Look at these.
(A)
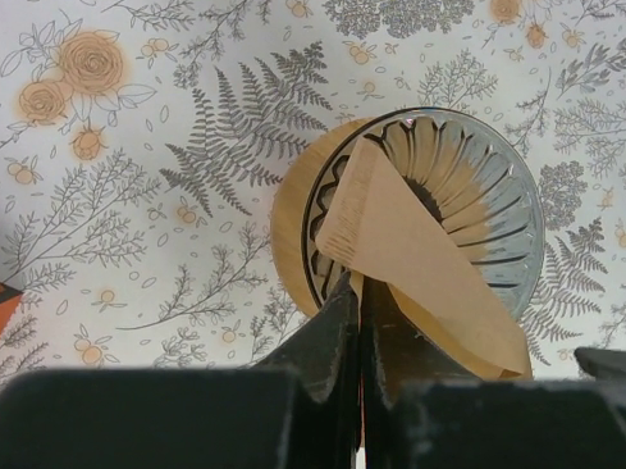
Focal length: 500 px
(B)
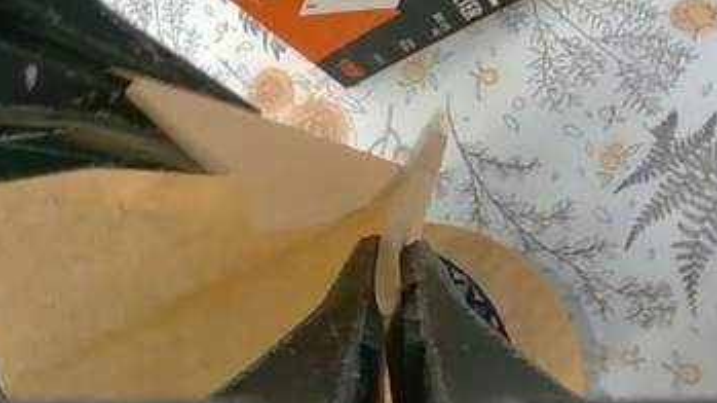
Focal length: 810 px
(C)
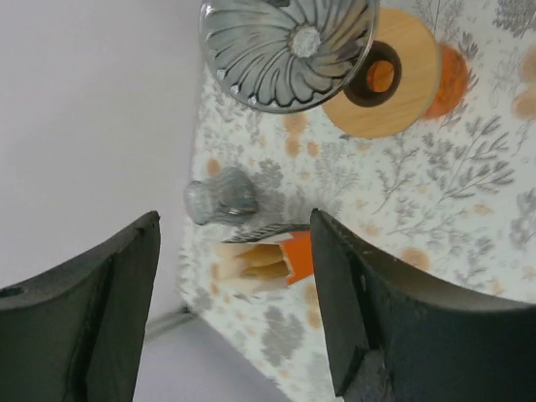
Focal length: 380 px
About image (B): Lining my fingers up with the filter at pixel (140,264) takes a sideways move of 0.05 m to the left.
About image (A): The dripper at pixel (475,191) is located 0.11 m from the end effector's fingertips.
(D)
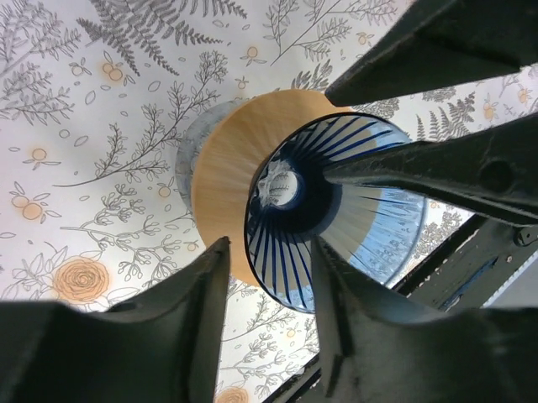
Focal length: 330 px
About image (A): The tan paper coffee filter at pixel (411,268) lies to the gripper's right.
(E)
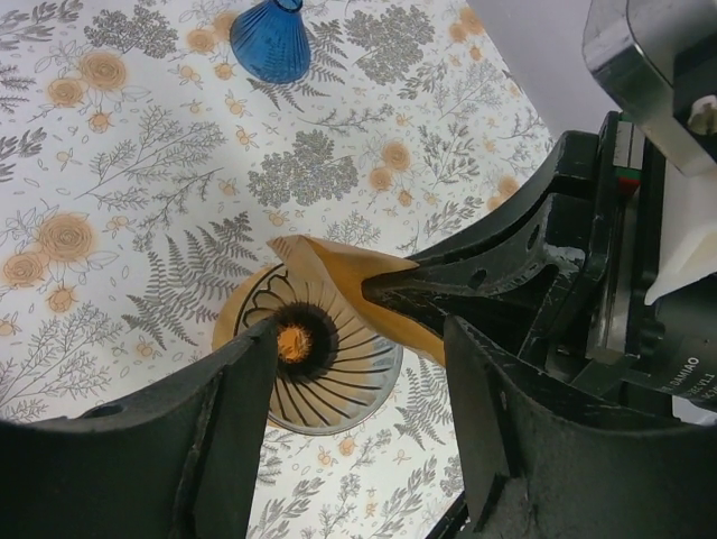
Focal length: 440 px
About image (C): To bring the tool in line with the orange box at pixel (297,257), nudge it right.
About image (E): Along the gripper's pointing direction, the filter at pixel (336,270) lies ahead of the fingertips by 0.06 m.
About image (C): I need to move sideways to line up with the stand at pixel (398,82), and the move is 0.15 m to the right.
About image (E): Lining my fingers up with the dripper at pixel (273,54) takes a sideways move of 0.10 m to the left.
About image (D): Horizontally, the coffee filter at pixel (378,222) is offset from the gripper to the right.
